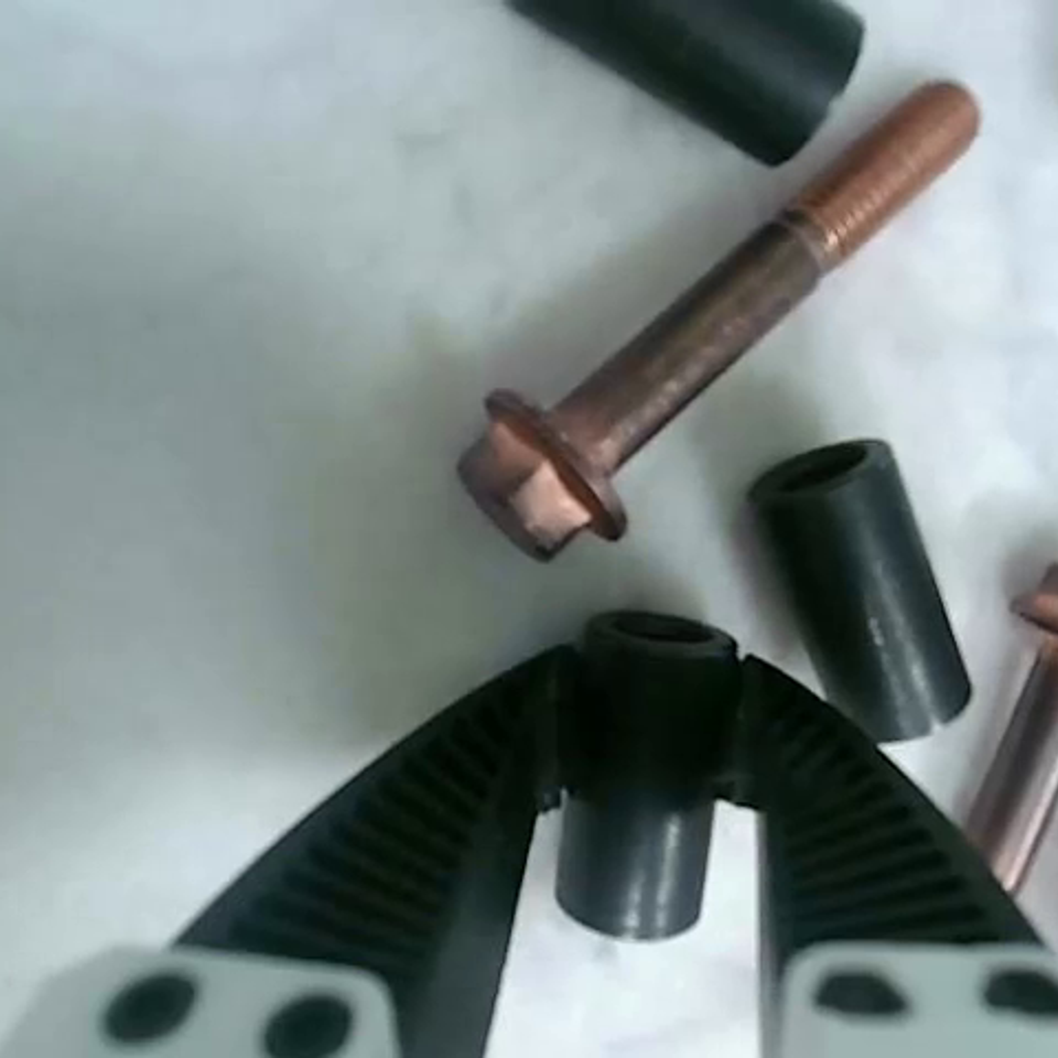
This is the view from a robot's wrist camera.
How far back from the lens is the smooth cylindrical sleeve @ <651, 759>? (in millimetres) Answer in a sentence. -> The range from the camera to the smooth cylindrical sleeve @ <651, 759> is 117 mm.
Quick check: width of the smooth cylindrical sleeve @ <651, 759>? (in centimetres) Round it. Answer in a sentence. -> The real-world width of the smooth cylindrical sleeve @ <651, 759> is close to 2 cm.
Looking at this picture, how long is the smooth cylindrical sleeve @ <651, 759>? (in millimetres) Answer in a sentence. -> Based on the photo, the length of the smooth cylindrical sleeve @ <651, 759> is estimated at 40 mm.
